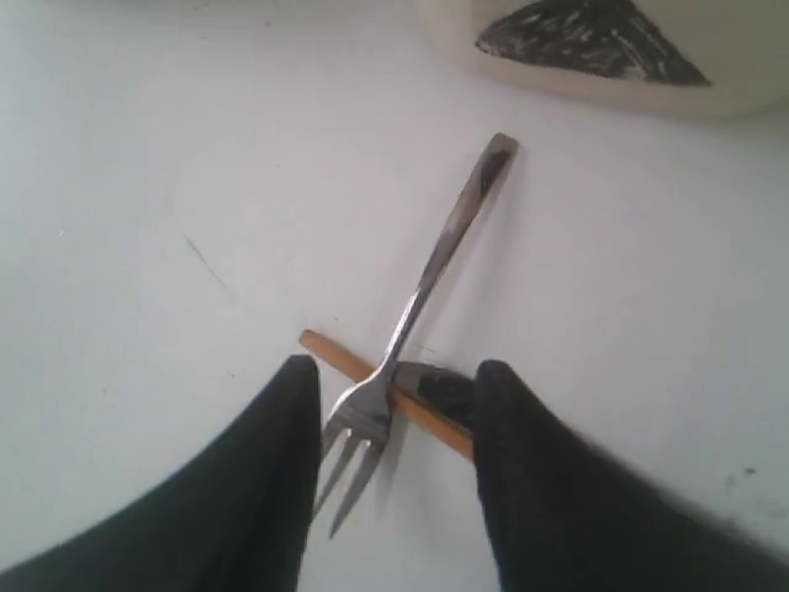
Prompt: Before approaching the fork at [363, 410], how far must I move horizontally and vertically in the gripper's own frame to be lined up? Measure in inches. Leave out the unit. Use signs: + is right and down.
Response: -0.4, 2.5

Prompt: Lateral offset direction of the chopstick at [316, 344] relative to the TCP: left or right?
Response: left

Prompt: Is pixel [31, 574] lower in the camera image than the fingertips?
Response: yes

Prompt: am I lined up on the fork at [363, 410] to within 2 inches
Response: no

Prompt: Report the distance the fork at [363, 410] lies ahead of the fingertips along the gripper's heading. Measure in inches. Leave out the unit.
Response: 4.1

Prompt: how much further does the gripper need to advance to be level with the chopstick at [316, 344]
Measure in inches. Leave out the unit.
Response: 4.9

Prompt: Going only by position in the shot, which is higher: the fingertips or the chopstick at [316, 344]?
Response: the chopstick at [316, 344]

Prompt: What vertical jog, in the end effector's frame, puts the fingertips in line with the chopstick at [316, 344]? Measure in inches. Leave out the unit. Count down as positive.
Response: 1.8

